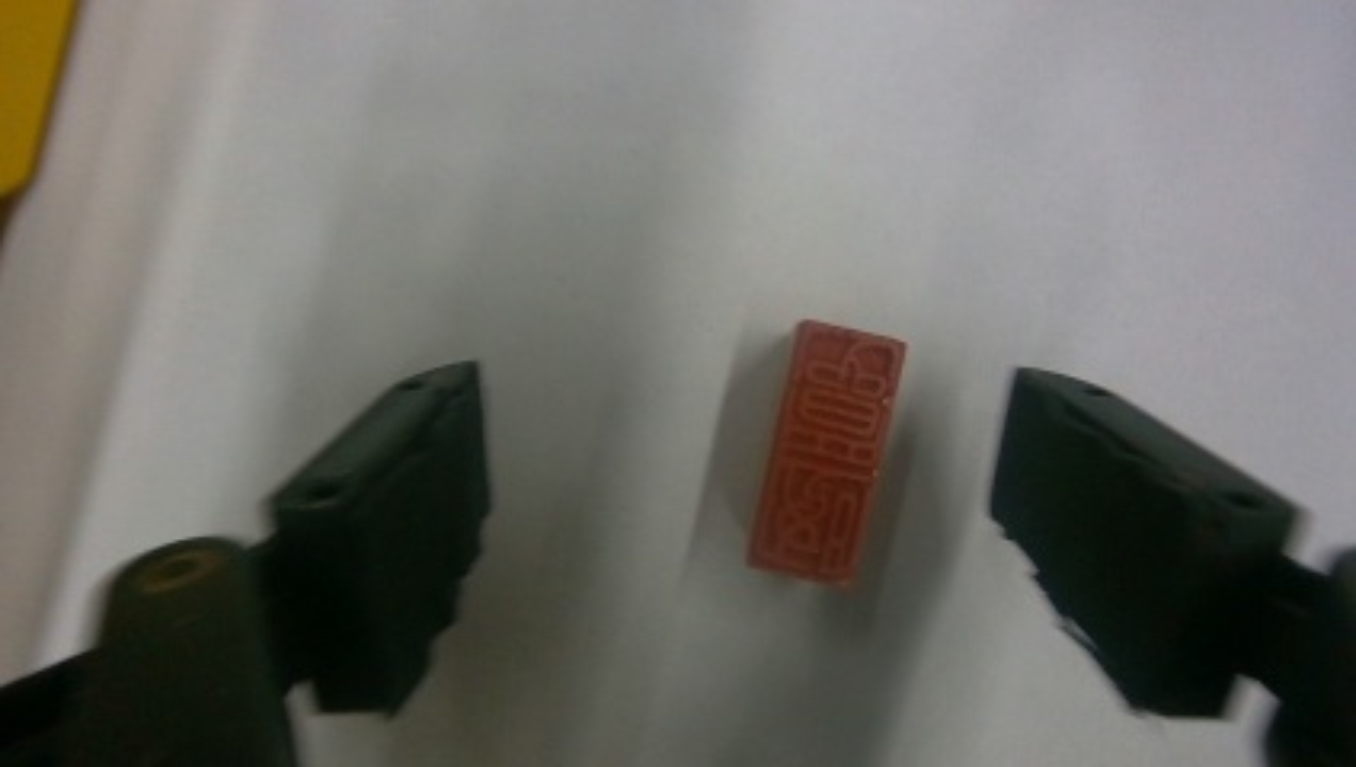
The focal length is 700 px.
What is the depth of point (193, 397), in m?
0.13
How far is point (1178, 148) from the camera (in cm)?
11.3
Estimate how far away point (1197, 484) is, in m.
0.06
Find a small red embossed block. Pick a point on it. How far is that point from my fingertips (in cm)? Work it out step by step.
Where the fingertips would meet: pixel (737, 430), depth: about 11.4 cm
Small red embossed block: pixel (826, 458), depth: about 9.6 cm
Forward = object depth - fingertip depth = 9.6 - 11.4 = -1.8 cm
Right of the fingertips: about 1.1 cm
Down from the fingertips: about 0.3 cm
Distance = sqrt(forward^2 + right^2 + down^2) = sqrt((-1.8)^2 + 1.1^2 + 0.3^2) = 2.1 cm
